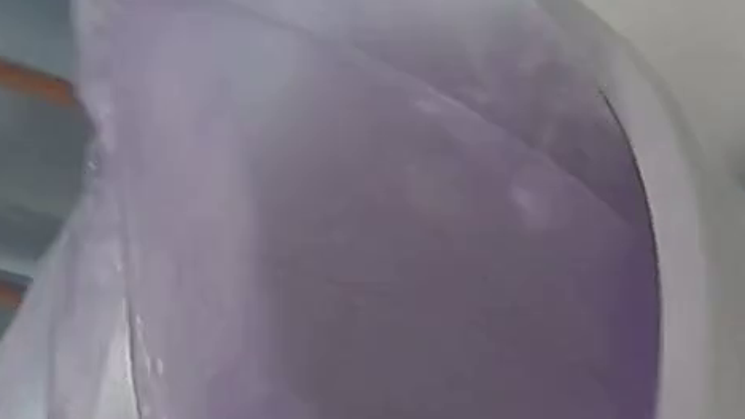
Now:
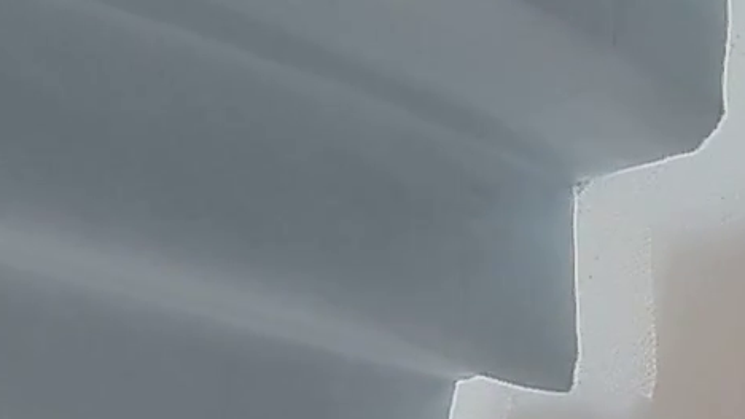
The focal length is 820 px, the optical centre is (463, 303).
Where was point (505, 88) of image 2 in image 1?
out of view
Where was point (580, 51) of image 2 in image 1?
out of view
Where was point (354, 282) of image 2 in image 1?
out of view
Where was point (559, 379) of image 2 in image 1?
out of view
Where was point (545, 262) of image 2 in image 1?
out of view
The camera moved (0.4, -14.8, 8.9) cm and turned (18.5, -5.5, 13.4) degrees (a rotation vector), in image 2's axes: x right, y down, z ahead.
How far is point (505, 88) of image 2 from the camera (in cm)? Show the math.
Same point in image 1: out of view, so can't triangulate
Depth by eye: about 43.3 cm
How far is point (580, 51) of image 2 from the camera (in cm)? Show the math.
Same point in image 1: out of view, so can't triangulate
Depth by eye: about 39.8 cm
